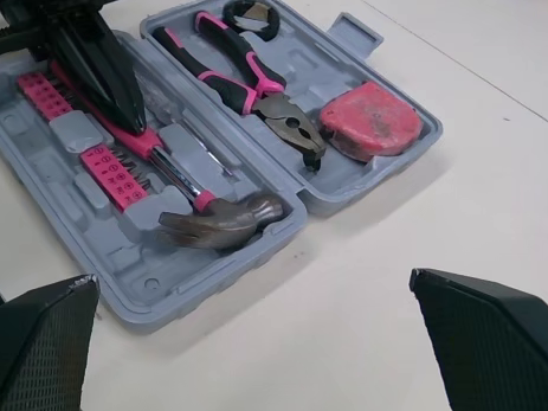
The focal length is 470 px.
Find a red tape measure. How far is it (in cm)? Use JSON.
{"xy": [368, 120], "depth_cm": 30.4}
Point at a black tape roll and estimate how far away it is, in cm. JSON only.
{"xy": [247, 11], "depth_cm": 37.9}
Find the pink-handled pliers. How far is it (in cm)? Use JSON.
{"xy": [271, 83], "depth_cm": 31.3}
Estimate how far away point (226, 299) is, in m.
0.247
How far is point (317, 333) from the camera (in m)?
0.241
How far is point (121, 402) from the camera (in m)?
0.211
